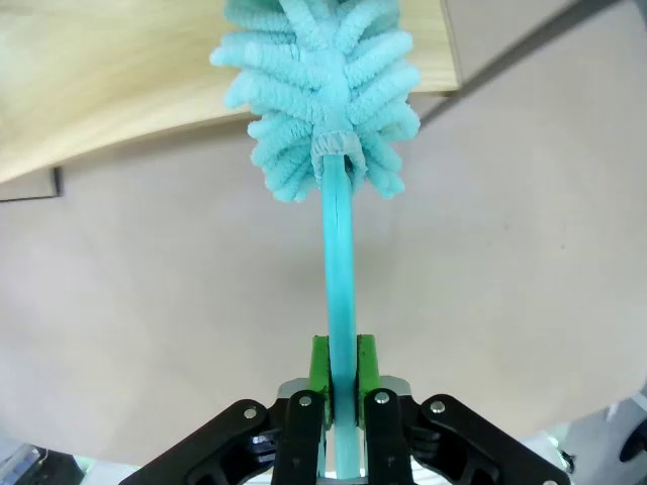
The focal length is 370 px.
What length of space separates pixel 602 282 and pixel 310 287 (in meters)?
0.35

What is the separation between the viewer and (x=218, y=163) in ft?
1.12

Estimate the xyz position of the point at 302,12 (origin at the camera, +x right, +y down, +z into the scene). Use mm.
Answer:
(-7, -84, 110)

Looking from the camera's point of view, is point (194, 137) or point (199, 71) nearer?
point (199, 71)

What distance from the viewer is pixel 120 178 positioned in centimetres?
34.7

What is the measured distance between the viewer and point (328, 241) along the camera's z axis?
0.396 ft

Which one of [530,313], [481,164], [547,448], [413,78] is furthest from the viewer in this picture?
[547,448]

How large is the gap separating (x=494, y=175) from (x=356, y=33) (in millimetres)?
274

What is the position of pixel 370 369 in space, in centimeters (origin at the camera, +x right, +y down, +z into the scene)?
(1.6, 4.0, 11.7)

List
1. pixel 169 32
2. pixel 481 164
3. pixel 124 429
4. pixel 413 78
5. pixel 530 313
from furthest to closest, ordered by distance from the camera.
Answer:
pixel 124 429 → pixel 530 313 → pixel 481 164 → pixel 169 32 → pixel 413 78

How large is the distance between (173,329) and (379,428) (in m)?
0.34

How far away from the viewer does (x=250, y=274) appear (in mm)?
361

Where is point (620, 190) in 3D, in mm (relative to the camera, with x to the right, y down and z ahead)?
(360, -73, 331)

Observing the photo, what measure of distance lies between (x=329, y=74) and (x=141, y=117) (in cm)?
12.5

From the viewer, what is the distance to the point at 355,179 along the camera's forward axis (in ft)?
0.42

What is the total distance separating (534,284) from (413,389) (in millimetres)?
179

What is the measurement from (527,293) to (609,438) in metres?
2.09

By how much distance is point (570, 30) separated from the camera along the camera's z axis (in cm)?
29.9

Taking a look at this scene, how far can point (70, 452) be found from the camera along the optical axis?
42.5 cm

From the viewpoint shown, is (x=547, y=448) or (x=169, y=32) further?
(x=547, y=448)

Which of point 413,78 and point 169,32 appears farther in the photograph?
point 169,32

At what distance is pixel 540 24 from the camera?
0.985 ft

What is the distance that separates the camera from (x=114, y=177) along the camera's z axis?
0.35 metres
